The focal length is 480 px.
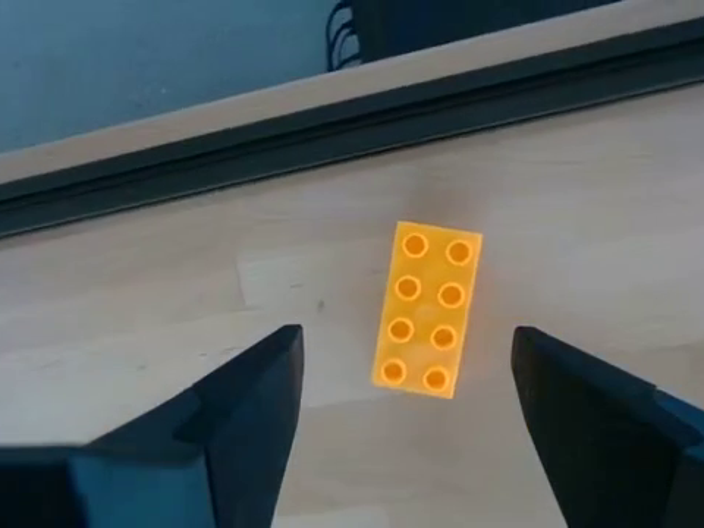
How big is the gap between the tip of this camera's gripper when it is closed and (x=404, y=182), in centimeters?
10.1

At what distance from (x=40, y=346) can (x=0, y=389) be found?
3.3 cm

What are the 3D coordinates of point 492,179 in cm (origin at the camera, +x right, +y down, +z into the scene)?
(5.7, -3.4, 19.0)

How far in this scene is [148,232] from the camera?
216 millimetres

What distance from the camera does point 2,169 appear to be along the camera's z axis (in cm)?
21.3

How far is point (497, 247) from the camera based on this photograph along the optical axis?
7.59 inches

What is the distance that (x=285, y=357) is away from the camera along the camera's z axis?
86 millimetres

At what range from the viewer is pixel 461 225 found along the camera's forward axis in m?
0.194

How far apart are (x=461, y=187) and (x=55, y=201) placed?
176mm

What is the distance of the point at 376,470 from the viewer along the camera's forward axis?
0.692 ft

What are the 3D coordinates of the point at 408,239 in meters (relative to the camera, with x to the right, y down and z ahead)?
(0.022, -0.009, 0.179)

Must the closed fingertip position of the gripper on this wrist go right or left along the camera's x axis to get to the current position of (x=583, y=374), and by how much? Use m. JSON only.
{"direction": "right", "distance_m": 0.024}

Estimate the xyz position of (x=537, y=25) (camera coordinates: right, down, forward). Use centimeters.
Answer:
(6.8, -8.7, 17.0)

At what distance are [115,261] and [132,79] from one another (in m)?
0.208

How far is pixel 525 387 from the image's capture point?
0.100m

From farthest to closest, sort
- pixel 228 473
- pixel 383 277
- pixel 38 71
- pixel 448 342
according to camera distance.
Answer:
pixel 38 71 → pixel 383 277 → pixel 448 342 → pixel 228 473

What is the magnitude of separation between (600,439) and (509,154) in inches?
5.44

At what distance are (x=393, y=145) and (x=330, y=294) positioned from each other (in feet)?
0.222

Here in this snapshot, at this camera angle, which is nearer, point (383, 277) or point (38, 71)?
point (383, 277)

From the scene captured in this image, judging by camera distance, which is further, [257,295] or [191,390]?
[257,295]

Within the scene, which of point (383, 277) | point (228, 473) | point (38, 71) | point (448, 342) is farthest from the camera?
point (38, 71)

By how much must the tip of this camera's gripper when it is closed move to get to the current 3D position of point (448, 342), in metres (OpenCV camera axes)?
(0.022, 0.012, 0.071)

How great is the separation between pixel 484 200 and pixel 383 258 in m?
0.048

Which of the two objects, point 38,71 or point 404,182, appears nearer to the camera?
point 404,182

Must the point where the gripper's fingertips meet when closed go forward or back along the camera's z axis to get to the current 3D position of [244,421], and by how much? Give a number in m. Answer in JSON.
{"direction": "back", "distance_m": 0.041}

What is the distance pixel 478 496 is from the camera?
0.205 meters

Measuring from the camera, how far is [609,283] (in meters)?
0.188
